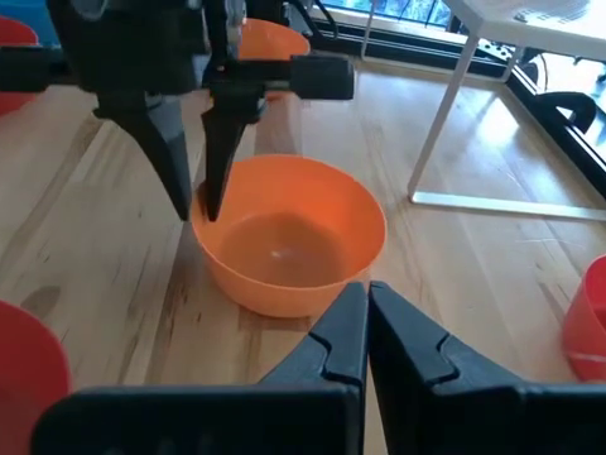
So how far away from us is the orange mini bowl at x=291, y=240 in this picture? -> 29.4 cm
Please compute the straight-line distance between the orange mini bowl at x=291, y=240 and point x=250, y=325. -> 7.3 cm
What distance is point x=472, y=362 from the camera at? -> 6.3 cm
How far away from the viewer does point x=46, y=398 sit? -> 19.0 cm
